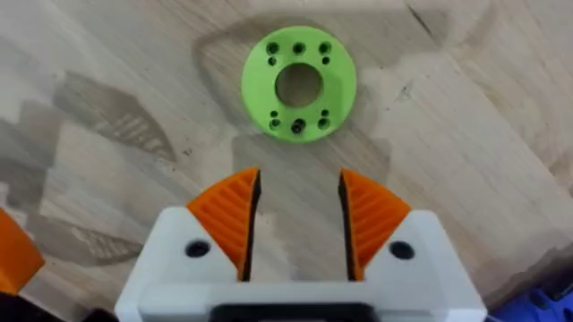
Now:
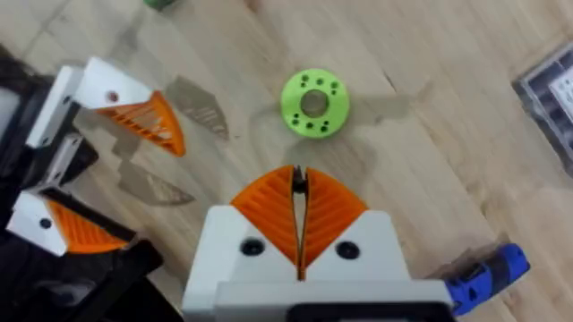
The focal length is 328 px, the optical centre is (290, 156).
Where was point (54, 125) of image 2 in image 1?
out of view
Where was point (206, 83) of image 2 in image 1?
[115, 77]
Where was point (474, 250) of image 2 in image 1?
[562, 249]
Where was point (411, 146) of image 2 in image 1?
[461, 120]
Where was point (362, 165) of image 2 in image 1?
[387, 161]
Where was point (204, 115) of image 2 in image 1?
[127, 129]
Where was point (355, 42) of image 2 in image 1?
out of view
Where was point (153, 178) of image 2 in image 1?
[81, 230]
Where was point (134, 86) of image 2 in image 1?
out of view
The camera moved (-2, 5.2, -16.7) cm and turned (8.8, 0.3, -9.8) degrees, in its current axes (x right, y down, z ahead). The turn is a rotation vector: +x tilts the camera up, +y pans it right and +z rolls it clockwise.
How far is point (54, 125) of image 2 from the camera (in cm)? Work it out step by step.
In image 1: out of view, so can't triangulate
Depth by eye ≈ 25.9 cm
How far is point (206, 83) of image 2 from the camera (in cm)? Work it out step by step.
In image 1: (115, 77)
Lens distortion: small
Without the rotation = (115, 77) rotated by (-8.8, -0.3, 9.8) degrees = (130, 101)
Parallax in x = 130 - 206 = -76 px
Pixels from centre = 130 - 290 = -160 px
Depth = (focal length × move right - pixels from centre × move ahead) / parallax = (328 × (-2) - (-160) × (-16.7)) / (-76) = (-656 - 2672) / (-76) = -3328 / (-76) = 43.8 cm
